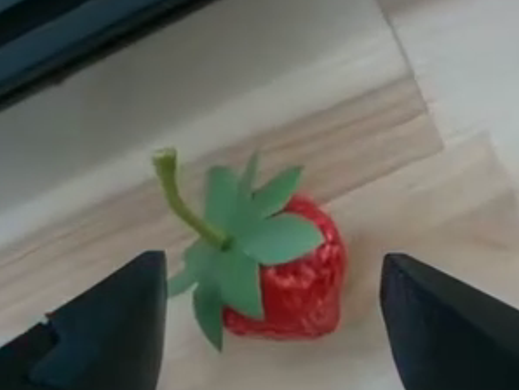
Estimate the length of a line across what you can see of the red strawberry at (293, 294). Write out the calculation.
Physical size ~ 2.9 cm
Edge pixels: (269, 336), (335, 225)
Apparent size = sqrt((335 - 269)**2 + (336 - 225)**2) = 129 px
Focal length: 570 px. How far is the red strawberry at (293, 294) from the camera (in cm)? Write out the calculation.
Distance = focal length * physical size / apparent size = 570 * 2.9 / 129 = 12.8 cm
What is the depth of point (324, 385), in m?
0.141
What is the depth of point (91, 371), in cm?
6.4
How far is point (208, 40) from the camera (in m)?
0.139
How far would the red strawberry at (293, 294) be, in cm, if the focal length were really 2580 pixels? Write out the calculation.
Distance = focal length * physical size / apparent size = 2580 * 2.9 / 129 = 58.0 cm
